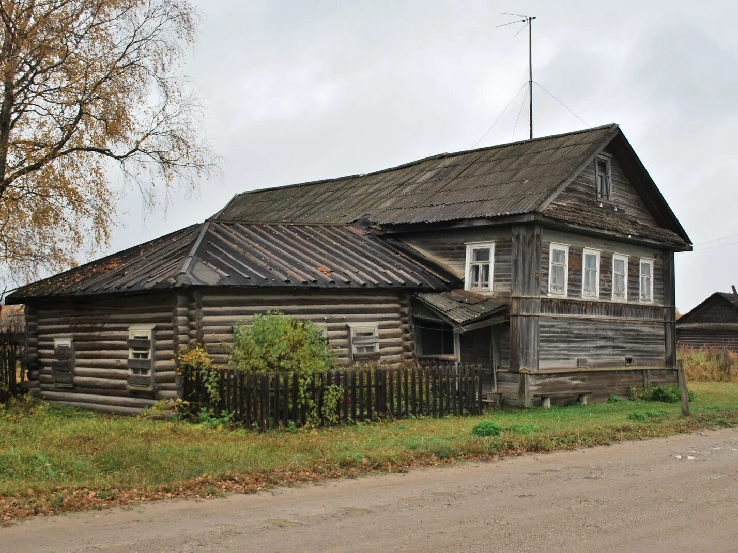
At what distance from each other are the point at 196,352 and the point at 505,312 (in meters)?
8.63

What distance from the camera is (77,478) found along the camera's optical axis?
1035 cm

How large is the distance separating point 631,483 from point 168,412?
33.1ft

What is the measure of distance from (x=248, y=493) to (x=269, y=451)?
8.31 feet

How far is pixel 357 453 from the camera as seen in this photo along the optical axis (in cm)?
1207

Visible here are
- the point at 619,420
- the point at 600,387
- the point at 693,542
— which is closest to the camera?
the point at 693,542

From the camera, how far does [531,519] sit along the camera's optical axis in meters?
8.34

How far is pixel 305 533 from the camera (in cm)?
783

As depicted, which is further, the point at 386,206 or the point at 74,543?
the point at 386,206

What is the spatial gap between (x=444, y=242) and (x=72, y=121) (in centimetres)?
1106

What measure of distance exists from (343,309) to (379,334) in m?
1.29

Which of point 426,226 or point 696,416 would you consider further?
point 426,226

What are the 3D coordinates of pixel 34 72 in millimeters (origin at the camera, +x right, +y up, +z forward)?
(-9063, 5539, 22012)

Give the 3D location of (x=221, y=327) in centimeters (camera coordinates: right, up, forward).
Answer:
(-323, -111, 1777)

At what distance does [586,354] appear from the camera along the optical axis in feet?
77.3

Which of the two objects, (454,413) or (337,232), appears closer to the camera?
(454,413)

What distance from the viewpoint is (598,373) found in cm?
2390

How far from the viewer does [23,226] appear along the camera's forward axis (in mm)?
21261

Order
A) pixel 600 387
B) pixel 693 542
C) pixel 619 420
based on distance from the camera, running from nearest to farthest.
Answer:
pixel 693 542 → pixel 619 420 → pixel 600 387

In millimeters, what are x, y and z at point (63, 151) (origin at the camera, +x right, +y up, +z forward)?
(-8461, 3468, 22487)

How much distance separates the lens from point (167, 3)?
23966mm

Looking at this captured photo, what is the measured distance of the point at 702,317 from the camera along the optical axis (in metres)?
44.2

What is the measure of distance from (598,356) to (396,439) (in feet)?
40.2
